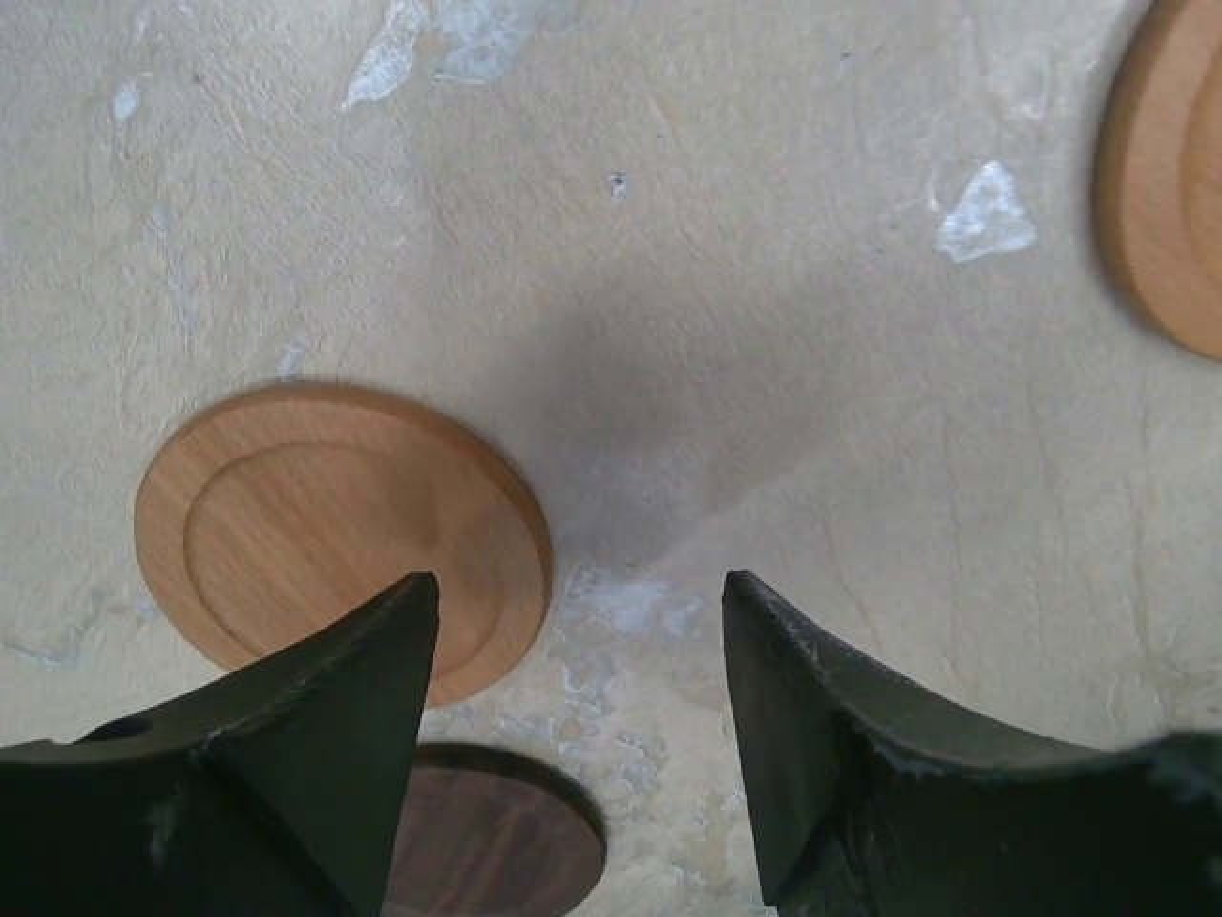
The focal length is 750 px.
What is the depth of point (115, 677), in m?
0.188
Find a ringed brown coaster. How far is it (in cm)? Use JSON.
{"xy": [294, 497], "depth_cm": 15.5}
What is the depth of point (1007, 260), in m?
0.135
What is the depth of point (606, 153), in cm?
12.5
